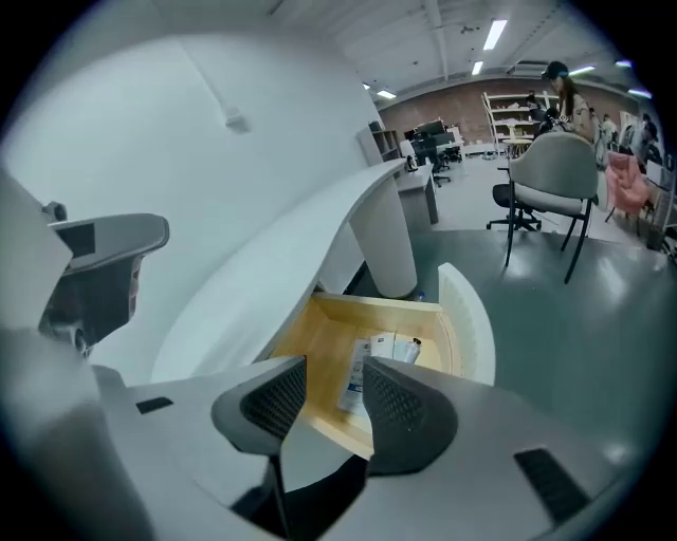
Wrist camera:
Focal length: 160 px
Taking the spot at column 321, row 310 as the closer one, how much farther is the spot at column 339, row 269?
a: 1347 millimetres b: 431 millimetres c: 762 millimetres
c

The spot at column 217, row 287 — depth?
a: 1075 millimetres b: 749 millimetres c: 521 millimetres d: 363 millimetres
d

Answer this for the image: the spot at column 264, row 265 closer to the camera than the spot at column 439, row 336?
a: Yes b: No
b

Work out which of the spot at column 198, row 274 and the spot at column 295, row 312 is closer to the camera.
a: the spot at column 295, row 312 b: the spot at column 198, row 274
a

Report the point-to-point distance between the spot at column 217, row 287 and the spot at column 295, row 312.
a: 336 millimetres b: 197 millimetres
a

